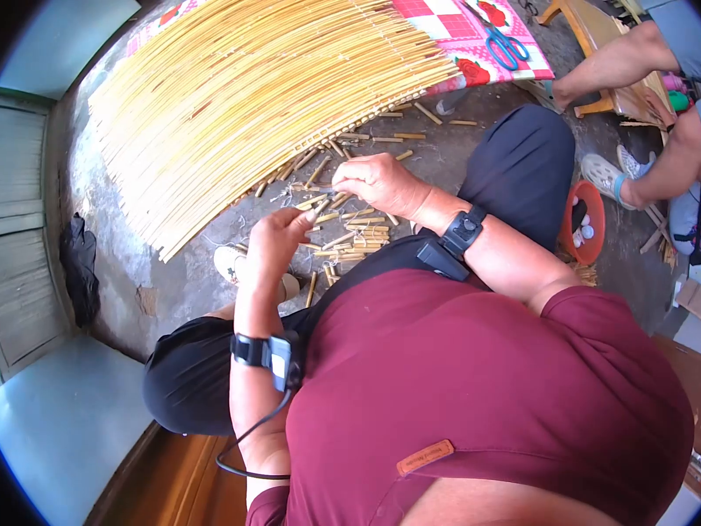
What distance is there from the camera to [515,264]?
28.0cm

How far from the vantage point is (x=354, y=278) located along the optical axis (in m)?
0.376

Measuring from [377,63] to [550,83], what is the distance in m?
0.709

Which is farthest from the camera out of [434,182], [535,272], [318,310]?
[434,182]

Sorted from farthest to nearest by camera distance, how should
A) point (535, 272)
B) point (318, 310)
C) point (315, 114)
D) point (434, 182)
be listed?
point (434, 182) > point (318, 310) > point (315, 114) > point (535, 272)

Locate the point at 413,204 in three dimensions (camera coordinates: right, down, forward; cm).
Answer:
(7.7, -7.2, 31.9)

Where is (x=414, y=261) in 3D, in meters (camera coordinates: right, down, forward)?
(0.085, -0.002, 0.353)

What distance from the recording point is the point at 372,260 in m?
0.398

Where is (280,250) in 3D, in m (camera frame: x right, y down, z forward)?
(-0.082, -0.015, 0.309)

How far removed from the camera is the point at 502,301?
0.216 m

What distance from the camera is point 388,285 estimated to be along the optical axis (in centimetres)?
32.8

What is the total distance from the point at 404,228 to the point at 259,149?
450mm

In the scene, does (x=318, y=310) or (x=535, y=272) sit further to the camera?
(x=318, y=310)

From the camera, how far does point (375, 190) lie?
1.047 ft

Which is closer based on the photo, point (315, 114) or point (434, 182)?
point (315, 114)

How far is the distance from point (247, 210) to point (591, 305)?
718 mm

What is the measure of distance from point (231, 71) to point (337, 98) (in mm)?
175

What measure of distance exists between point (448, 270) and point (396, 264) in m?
0.074

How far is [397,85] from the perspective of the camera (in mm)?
304

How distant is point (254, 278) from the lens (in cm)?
29.4

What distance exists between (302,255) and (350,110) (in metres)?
0.424

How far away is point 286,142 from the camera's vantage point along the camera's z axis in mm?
320
